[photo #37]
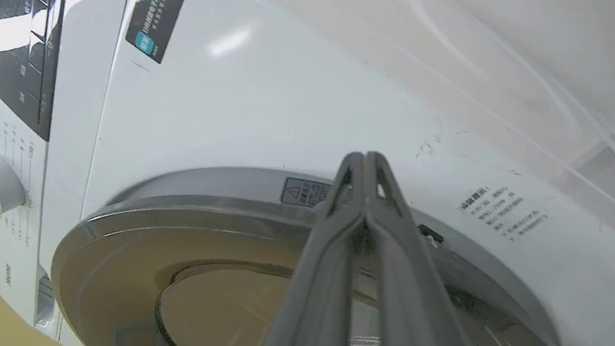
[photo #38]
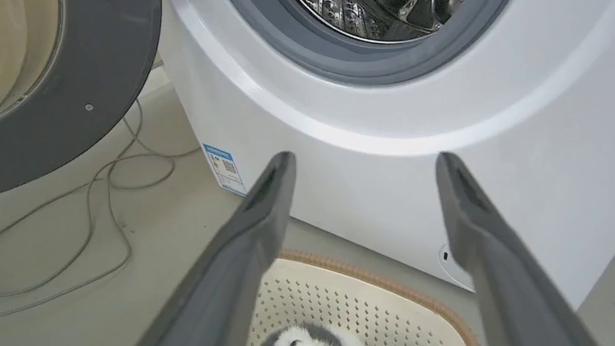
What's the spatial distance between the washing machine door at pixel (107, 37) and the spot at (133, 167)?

Best guess: 52.7 centimeters.

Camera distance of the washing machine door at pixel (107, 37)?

Roughly 41.3 centimeters.

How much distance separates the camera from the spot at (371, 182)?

It's roughly 44.5 centimeters from the lens.

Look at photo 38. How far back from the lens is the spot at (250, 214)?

8.9 centimeters or so.

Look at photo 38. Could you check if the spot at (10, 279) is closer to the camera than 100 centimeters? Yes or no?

Yes.

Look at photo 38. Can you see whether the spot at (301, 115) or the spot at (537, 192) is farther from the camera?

The spot at (301, 115) is further.

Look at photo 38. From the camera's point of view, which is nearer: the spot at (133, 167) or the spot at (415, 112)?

The spot at (415, 112) is the nearer one.

